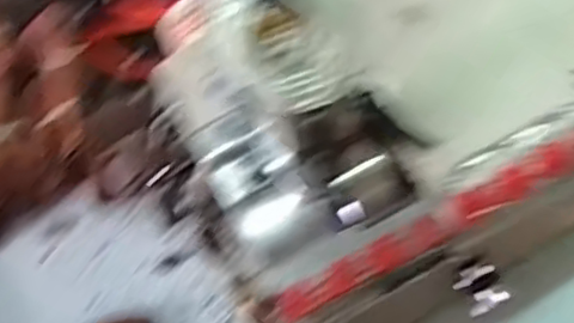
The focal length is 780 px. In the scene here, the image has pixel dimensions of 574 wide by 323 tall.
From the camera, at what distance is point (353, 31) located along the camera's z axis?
1.802ft

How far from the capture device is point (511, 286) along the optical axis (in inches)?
24.43

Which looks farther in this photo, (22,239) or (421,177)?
(22,239)

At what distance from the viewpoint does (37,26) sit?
2.275 feet

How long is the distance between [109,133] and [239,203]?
0.590 ft

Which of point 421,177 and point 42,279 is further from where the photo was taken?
point 42,279

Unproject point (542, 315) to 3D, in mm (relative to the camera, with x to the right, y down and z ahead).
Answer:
(210, 126, 617)

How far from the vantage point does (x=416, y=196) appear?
52.2cm

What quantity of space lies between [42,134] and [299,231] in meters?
0.24

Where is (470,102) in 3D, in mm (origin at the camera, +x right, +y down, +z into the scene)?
(127, -41, 532)

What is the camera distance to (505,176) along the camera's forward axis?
1.691ft

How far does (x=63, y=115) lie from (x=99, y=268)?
13.2 centimetres

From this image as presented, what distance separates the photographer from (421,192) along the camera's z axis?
20.51 inches

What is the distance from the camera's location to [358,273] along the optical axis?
1.697 ft

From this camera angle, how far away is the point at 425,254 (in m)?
0.52

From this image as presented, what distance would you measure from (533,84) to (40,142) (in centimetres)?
38.4

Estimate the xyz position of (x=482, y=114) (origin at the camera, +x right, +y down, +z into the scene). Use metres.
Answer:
(0.135, -0.033, 0.528)

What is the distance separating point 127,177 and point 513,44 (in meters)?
0.33

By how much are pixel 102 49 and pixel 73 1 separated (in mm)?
46

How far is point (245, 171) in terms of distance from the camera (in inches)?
21.13
